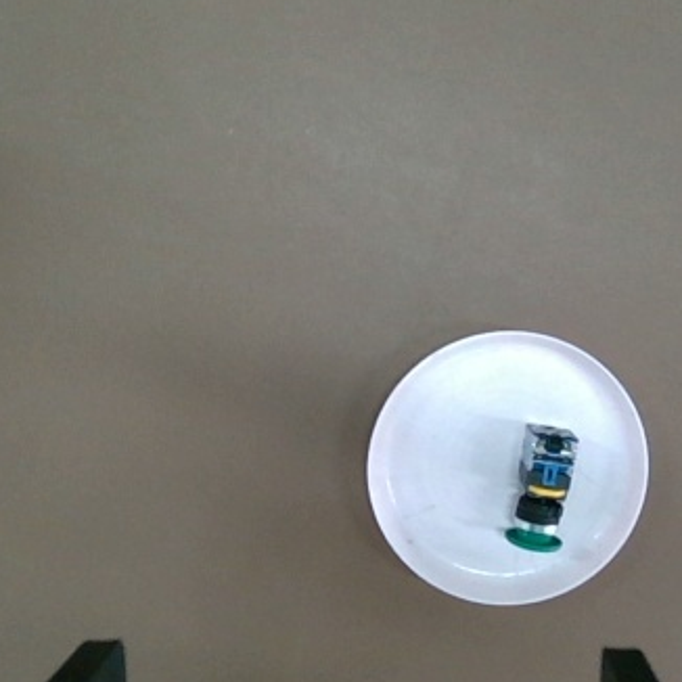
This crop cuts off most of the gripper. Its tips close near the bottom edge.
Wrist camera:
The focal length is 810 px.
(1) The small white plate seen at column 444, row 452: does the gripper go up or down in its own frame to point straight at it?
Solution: Down.
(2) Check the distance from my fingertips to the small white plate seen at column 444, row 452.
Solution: About 38.3 cm.
